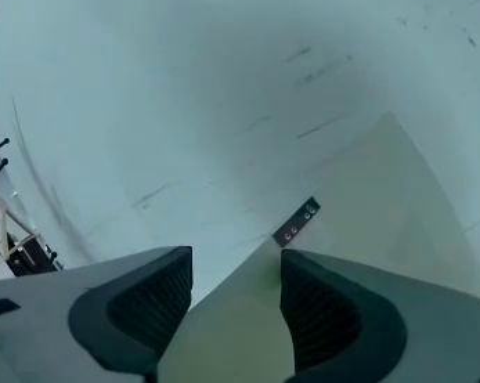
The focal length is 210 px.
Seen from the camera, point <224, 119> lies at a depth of 279 mm.
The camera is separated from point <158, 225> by 434 mm.
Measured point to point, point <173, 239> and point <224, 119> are 283 mm apart.
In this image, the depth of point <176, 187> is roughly 365 mm.
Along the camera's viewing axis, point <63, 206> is 599 mm out.
